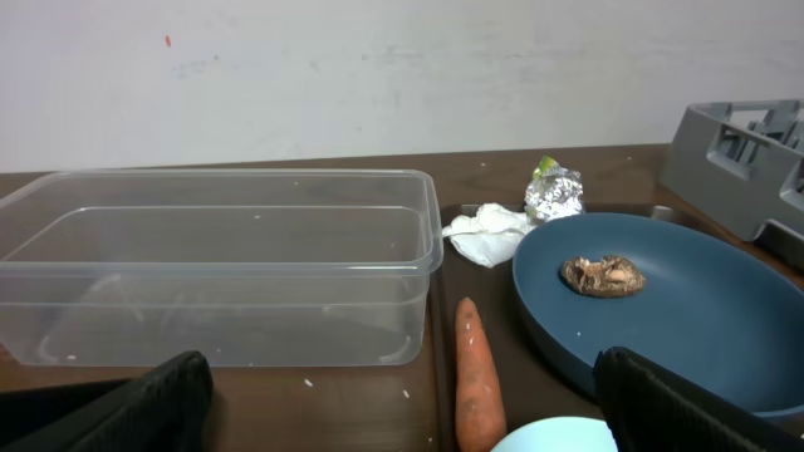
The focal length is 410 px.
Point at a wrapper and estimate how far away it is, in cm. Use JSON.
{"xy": [552, 195], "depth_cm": 43.2}
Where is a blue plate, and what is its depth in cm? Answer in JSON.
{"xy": [704, 313], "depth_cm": 32.3}
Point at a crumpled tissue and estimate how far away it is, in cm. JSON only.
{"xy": [488, 235], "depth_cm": 39.6}
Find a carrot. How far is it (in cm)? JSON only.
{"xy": [478, 376], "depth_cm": 25.0}
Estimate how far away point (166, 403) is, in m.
0.08
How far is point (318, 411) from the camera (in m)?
0.26
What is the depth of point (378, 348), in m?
0.28
